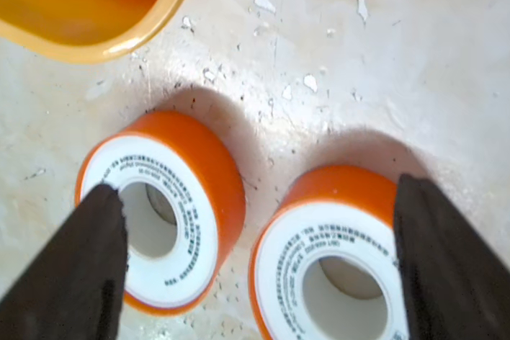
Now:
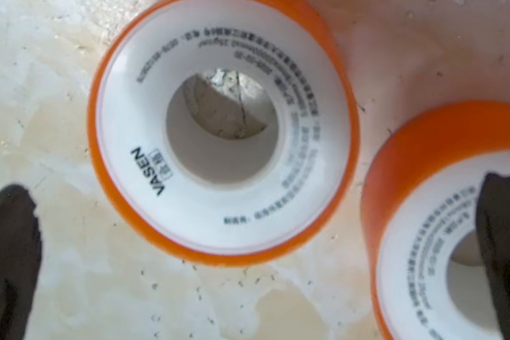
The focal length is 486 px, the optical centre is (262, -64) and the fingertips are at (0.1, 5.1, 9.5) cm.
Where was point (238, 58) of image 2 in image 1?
[141, 172]
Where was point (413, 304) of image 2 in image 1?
[291, 330]
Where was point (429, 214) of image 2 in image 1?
[278, 259]
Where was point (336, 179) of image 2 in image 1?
[214, 245]
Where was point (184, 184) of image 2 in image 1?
[137, 261]
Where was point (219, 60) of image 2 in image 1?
[133, 176]
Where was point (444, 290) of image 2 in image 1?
[307, 317]
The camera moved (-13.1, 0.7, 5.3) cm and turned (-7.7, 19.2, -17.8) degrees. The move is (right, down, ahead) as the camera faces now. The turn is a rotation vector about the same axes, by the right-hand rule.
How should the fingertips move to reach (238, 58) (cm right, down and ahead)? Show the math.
In image 1: (141, 172)
Lens distortion: small
With the camera's turn undone = (141, 172) rotated by (7.7, -19.2, 17.8) degrees = (-111, 50)
Disparity in x = -111 - 238 = -349 px
Pixels from centre = -111 - 262 = -373 px
Depth = (focal length * move right - pixels from centre * move ahead) / disparity = (486 * (-13.1) - (-373) * 5.3) / (-349) = (-6366.6 - (-1976.9)) / (-349) = -4389.7 / (-349) = 12.6 cm
Right of the camera ~ -0.6 cm
Down from the camera ~ 3.0 cm
From the fingertips = (right, down, depth) - fingertips = (-0.6, 3.0, 12.6) - (0.1, 5.1, 9.5) = (-0.7, -2.1, 3.1) cm
Between the fingers? no
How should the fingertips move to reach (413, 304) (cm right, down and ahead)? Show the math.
In image 1: (291, 330)
Lens distortion: small
With the camera's turn undone = (291, 330) rotated by (7.7, -19.2, 17.8) degrees = (20, 222)
Disparity in x = 20 - 413 = -393 px
Pixels from centre = 20 - 262 = -242 px
Depth = (focal length * move right - pixels from centre * move ahead) / disparity = (486 * (-13.1) - (-242) * 5.3) / (-393) = (-6366.6 - (-1282.6)) / (-393) = -5084 / (-393) = 12.9 cm
Right of the camera ~ 4.1 cm
Down from the camera ~ 9.1 cm
From the fingertips = (right, down, depth) - fingertips = (4.1, 9.1, 12.9) - (0.1, 5.1, 9.5) = (4.0, 4.0, 3.4) cm
Between the fingers? no
